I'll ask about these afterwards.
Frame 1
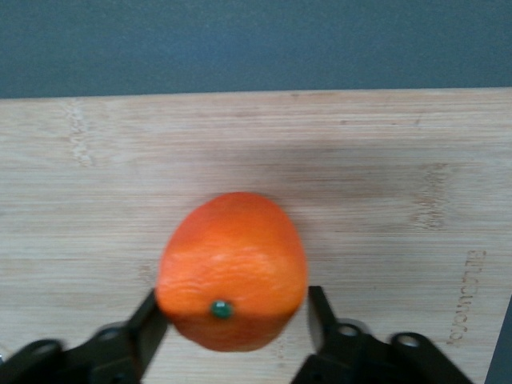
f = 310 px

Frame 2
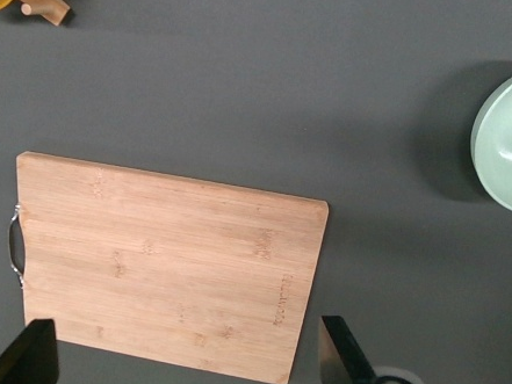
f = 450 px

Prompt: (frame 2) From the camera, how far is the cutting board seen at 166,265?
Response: 49.0 centimetres

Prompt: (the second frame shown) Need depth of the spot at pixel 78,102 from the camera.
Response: 44.2 centimetres

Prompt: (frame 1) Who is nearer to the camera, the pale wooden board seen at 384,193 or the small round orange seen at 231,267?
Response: The small round orange

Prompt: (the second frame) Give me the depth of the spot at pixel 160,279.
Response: 49.8 centimetres

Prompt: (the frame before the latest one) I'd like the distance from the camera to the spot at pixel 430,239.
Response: 16.8 centimetres

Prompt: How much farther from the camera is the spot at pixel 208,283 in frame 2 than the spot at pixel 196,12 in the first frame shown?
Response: 34.6 centimetres

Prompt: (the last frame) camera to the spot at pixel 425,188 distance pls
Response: 45.5 centimetres

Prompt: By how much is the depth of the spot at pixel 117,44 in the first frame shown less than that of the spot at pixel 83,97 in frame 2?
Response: 28.4 centimetres

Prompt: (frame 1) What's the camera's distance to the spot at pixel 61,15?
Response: 15.2 centimetres

